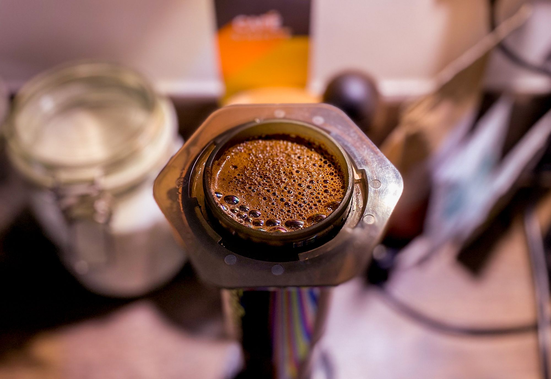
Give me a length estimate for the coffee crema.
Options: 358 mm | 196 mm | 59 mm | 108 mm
59 mm
